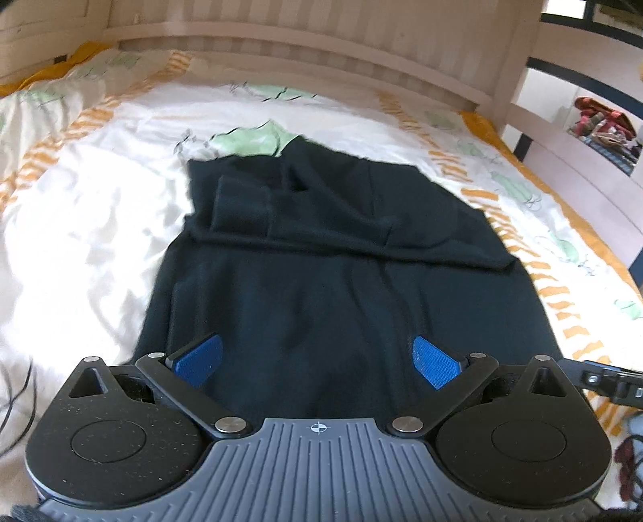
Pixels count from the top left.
the spot at pixel (244, 177) camera depth: 349 mm
the spot at pixel (370, 301) range from camera: 246 mm
3D distance between the spot at pixel (567, 216) and the spot at pixel (377, 84): 872 mm
